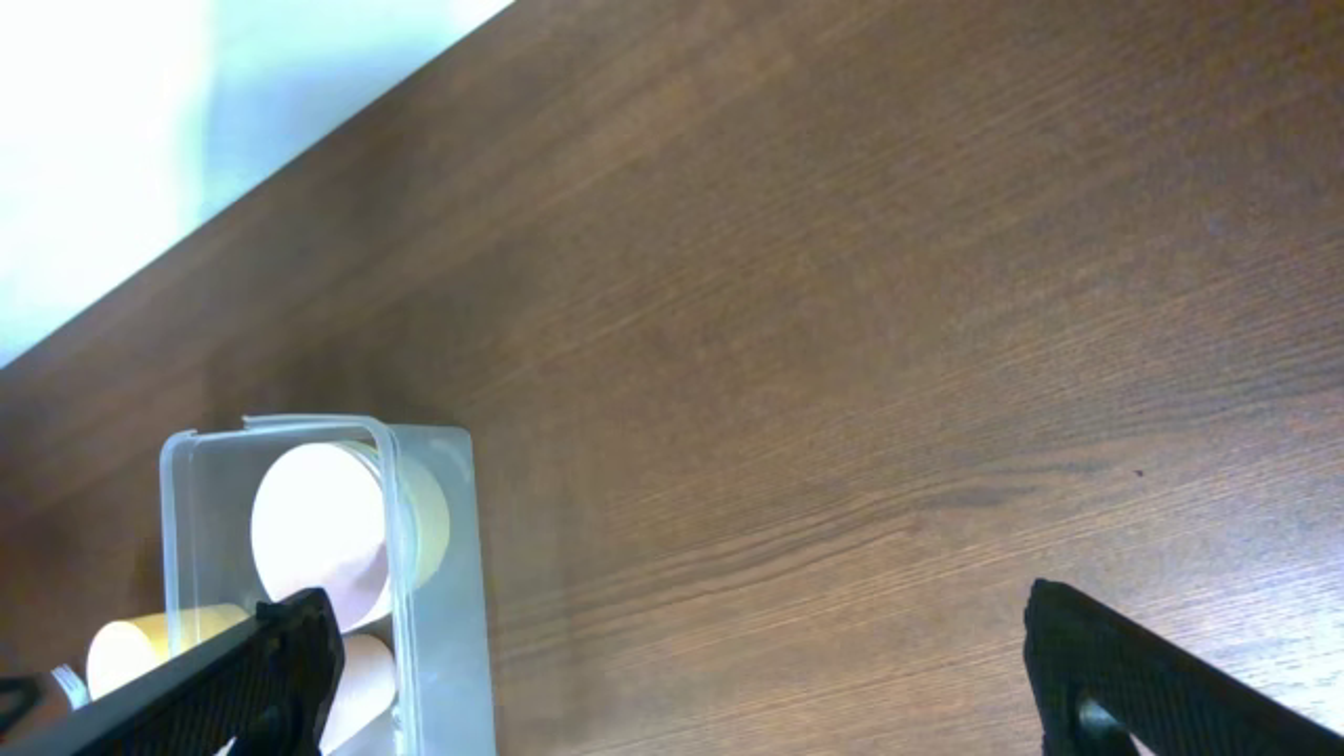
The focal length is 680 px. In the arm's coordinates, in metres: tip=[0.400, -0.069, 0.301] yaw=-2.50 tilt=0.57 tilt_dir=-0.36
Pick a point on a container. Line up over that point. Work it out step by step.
Container: pixel (435, 723)
Spot straight below the gripper: (849, 461)
Error right in the picture ≈ -0.237 m
Error up in the picture ≈ -0.161 m
Picture right, in the arm's axes = (cos(yaw), sin(yaw)) = (cos(-2.50), sin(-2.50)) = (-0.801, -0.598)
Picture up, in the arm's axes = (-sin(yaw), cos(yaw)) = (0.598, -0.801)
Move = error right × picture right + error up × picture up = -0.237 × (-0.801, -0.598) + (-0.161) × (0.598, -0.801) = (0.094, 0.271) m
Goal = tip + move = (0.400, -0.069) + (0.094, 0.271) = (0.494, 0.202) m
Length of the move = √(0.094² + 0.271²) = 0.287 m
Already lined up (within 0.02 m)? 0.287 ≥ 0.02, so no
